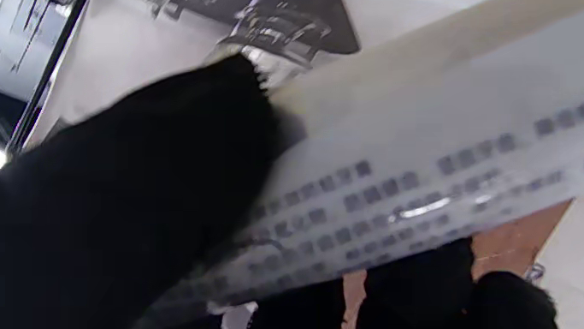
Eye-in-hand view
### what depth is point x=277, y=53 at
689 millimetres

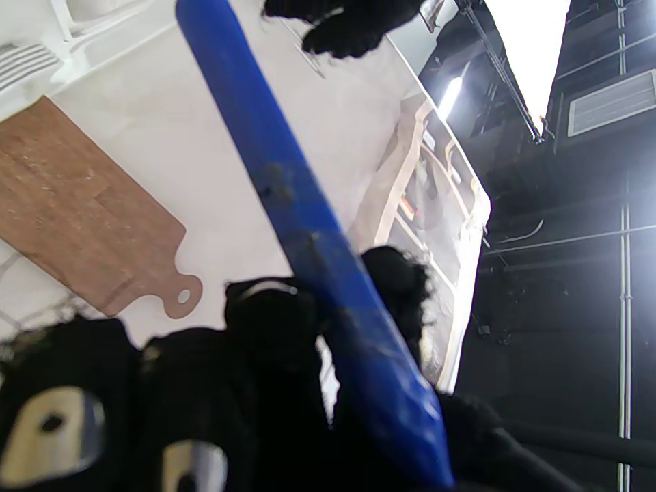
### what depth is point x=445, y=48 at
5263 millimetres

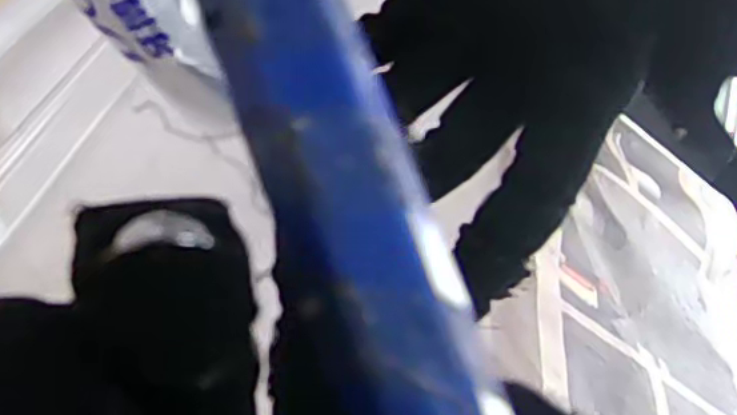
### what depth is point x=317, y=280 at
87 millimetres

